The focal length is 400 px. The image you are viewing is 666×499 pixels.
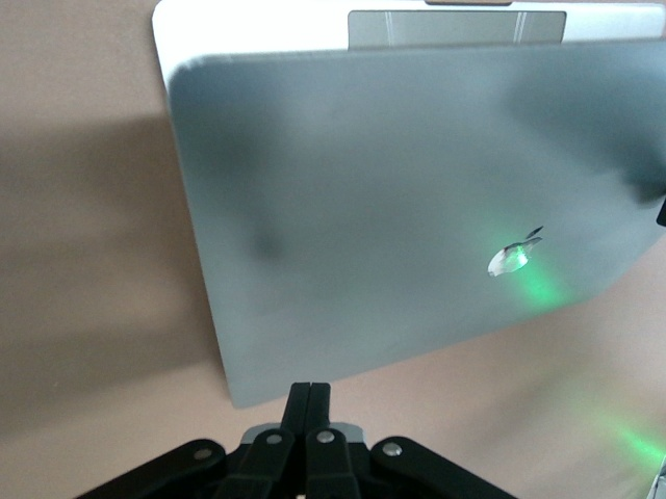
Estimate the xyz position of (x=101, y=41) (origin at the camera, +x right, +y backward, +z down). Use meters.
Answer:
(-0.094, -0.159, -0.085)

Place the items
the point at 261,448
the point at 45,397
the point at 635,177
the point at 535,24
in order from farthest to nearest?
the point at 635,177, the point at 535,24, the point at 45,397, the point at 261,448

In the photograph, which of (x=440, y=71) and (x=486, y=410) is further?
(x=486, y=410)

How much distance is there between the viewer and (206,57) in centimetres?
17.2

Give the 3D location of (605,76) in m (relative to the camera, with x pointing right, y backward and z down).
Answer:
(0.175, -0.260, -0.116)

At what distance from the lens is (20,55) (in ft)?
0.50

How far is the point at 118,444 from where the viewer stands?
9.07 inches

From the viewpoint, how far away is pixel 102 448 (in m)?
0.23

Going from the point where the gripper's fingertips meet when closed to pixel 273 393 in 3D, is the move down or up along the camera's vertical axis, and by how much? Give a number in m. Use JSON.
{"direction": "down", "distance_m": 0.025}

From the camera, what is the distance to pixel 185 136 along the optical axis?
0.592 ft

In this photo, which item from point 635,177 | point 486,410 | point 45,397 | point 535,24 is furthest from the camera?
point 486,410

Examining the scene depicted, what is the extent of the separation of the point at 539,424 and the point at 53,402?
0.41m

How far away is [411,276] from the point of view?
26.0 cm

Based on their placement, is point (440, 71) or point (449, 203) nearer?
point (440, 71)

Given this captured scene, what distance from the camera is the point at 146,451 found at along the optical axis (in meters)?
0.24

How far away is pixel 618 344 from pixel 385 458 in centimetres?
40.1

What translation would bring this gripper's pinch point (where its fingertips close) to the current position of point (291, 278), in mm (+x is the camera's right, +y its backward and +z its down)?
(-15, -63, -49)

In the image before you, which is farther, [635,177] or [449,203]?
[635,177]

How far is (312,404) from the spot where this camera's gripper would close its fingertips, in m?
0.03

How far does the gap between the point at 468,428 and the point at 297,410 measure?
0.28 m

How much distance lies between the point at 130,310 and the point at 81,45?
0.395 feet

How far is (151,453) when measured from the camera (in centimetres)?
24.1

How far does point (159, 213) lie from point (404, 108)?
136 millimetres

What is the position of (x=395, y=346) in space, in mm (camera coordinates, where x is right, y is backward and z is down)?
(41, -279, 64)

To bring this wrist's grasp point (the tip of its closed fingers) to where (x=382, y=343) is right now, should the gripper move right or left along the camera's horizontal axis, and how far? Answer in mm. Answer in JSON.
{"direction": "right", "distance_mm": 42}

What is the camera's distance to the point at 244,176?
0.645ft

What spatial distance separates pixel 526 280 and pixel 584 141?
105mm
